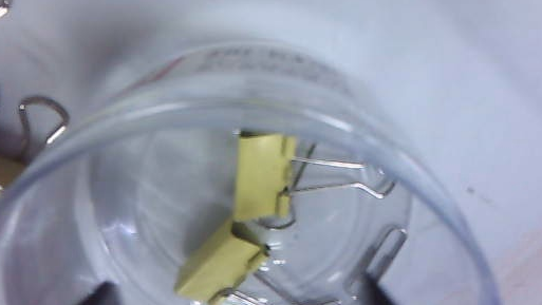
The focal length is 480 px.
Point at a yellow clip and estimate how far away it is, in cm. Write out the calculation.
Pixel: (266, 154)
Edge pixels: (261, 216), (268, 134)
Apparent span = √((268 - 261)² + (216 - 134)²) = 82 px
Real span ≈ 2.4 cm
Distance from the camera = focal length · real span / apparent span = 480 · 2.4 / 82 = 14.0 cm
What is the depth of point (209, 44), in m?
0.133
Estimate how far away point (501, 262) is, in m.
0.151
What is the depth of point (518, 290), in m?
0.153
